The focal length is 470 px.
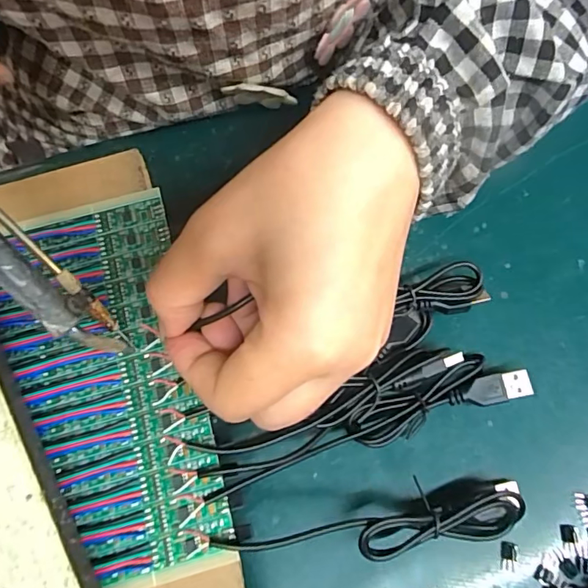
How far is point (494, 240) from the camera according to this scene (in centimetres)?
25.7

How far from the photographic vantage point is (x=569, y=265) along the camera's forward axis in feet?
0.83

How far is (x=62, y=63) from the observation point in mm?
258

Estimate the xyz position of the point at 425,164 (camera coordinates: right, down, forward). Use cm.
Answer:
(4.5, -4.4, 16.1)

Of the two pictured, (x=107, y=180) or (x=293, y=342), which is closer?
(x=293, y=342)

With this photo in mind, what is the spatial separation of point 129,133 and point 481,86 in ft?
0.69

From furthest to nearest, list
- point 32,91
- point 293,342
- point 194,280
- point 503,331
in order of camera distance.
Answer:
point 32,91, point 503,331, point 194,280, point 293,342

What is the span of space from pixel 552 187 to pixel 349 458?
18.8 cm

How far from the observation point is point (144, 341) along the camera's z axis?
0.680 ft

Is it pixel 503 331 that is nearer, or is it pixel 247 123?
pixel 503 331

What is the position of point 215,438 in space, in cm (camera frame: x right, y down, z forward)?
(-3.2, 6.0, 19.4)

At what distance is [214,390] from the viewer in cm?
16.5

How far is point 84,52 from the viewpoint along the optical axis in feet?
0.70

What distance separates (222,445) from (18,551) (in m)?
0.08

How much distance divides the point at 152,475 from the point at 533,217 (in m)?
0.23

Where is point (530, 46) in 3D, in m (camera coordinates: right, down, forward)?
(0.084, -0.088, 0.168)

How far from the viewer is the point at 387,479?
225mm

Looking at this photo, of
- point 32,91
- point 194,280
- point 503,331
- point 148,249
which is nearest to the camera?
point 194,280

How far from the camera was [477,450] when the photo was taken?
8.93 inches

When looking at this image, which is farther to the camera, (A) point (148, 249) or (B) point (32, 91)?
(B) point (32, 91)

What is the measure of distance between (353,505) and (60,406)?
13.9 centimetres

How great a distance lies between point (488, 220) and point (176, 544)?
219mm

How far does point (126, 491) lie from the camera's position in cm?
18.9
